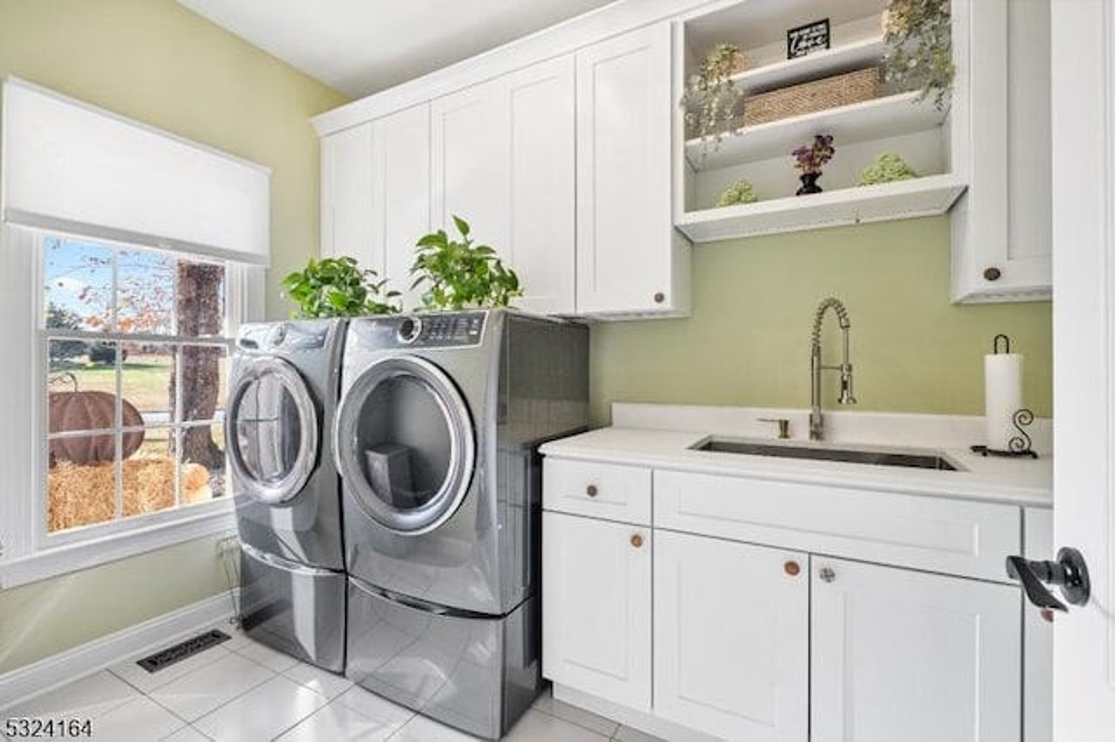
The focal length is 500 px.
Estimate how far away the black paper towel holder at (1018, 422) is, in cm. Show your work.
Edges: (971, 450), (1035, 450)
Real size ≈ 19.2 cm
Size in the image = 1035 − 971 = 64 px
Distance from the camera = focal length × real size / size in the image = 500 × 19.2 / 64 = 150.0 cm
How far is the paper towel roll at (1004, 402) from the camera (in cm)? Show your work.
Edges: (1003, 352), (1004, 450)
Real size ≈ 29.9 cm
Size in the image = √((1004 − 1003)² + (450 − 352)²) = 98 px
Distance from the camera = focal length × real size / size in the image = 500 × 29.9 / 98 = 152.6 cm
